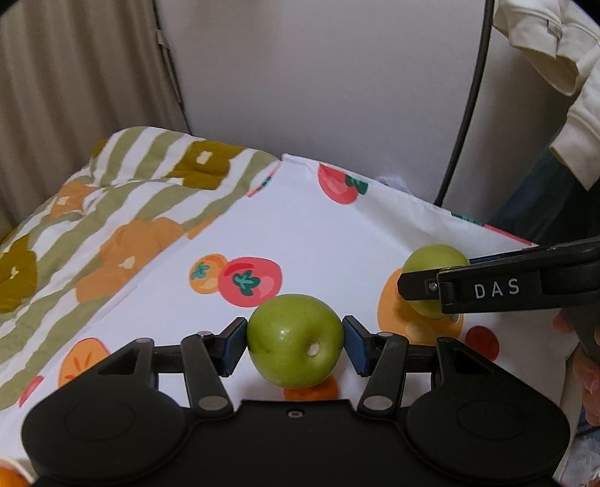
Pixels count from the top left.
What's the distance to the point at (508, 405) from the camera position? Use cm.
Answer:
4.8 centimetres
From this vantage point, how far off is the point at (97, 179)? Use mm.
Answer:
795 millimetres
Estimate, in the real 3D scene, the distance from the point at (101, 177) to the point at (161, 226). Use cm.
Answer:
50.0 centimetres
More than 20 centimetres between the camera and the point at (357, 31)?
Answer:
Yes
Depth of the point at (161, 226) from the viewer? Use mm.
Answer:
567 millimetres
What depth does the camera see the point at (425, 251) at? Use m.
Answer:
0.183 metres
